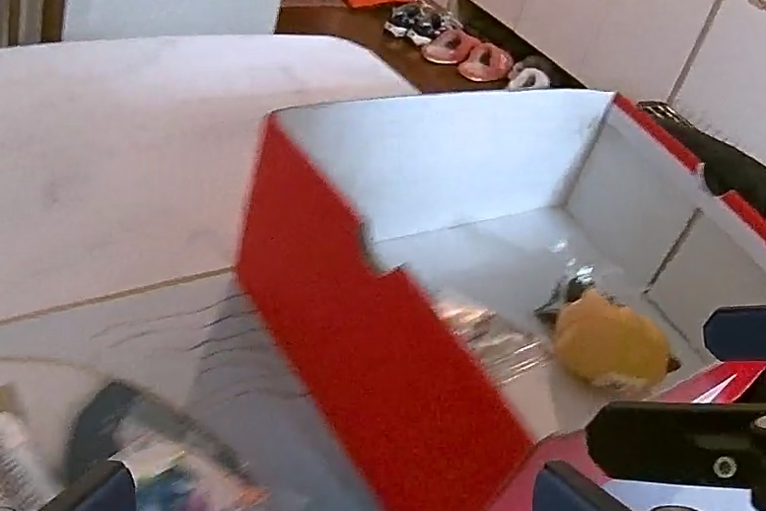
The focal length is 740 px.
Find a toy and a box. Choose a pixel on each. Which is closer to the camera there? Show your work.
Toy: pixel (608, 343), depth ≈ 39.4 cm
Box: pixel (454, 210), depth ≈ 48.4 cm
Comparison: 39.4 < 48.4
Answer: toy
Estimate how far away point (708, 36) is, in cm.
177.5
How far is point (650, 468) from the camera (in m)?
0.164
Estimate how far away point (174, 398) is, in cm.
35.0
